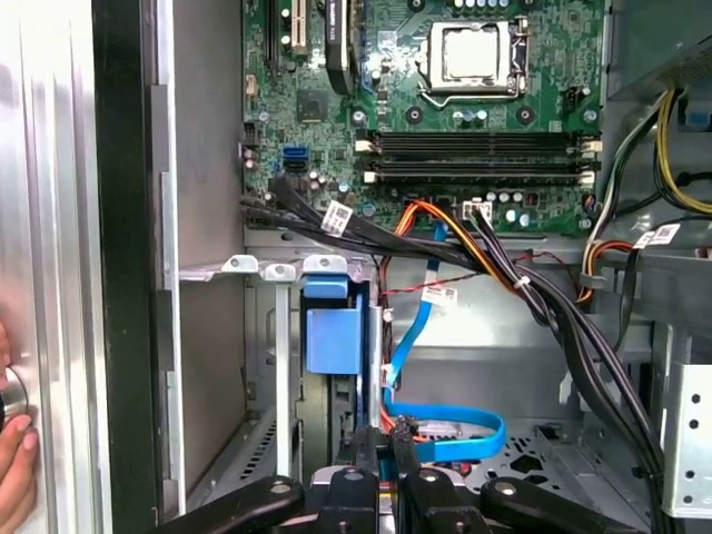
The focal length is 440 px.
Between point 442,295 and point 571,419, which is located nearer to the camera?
point 442,295

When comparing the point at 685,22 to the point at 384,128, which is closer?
the point at 685,22

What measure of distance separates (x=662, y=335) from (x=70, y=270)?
440 millimetres

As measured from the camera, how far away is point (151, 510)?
17.0 centimetres

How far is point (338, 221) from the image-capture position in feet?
0.794

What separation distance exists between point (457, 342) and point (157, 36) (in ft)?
0.878

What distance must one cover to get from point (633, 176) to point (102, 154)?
1.051 ft

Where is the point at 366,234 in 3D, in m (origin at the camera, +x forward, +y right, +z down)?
(0.246, 0.007, -0.022)

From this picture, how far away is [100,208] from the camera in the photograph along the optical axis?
0.160m

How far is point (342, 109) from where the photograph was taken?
30.5 centimetres

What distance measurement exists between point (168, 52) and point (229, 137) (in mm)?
129

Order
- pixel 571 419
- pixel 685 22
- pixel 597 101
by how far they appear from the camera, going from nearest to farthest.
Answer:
pixel 685 22
pixel 597 101
pixel 571 419

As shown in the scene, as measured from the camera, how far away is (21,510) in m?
0.347

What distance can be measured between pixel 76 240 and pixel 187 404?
0.201 m

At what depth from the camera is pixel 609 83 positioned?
0.982ft

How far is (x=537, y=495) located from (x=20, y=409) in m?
0.413

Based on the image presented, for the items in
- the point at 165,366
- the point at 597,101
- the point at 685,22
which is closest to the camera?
the point at 165,366

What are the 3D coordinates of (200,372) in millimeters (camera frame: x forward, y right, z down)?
(248, -87, 56)

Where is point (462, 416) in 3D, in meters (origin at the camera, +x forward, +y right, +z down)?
(0.288, 0.071, 0.094)

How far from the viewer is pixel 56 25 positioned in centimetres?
33.1

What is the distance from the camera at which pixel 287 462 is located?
0.185m

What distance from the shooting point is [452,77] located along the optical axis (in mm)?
295

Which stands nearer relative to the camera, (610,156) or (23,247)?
(610,156)
